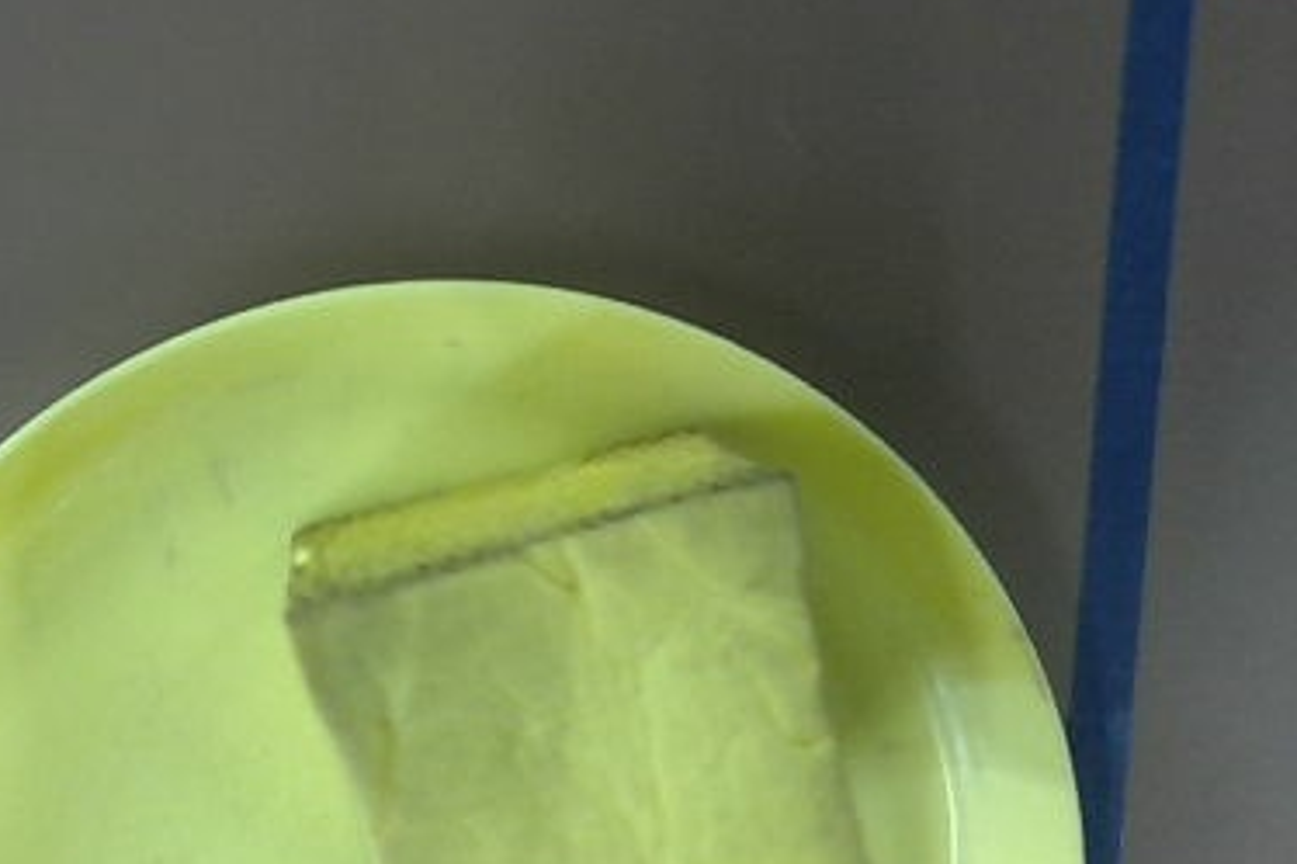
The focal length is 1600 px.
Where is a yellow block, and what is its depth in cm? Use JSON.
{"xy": [587, 806], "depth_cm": 20.3}
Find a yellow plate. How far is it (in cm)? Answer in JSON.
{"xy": [32, 772], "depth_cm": 23.3}
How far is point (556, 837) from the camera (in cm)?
20.4
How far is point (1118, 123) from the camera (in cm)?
23.7
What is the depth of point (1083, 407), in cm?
24.2
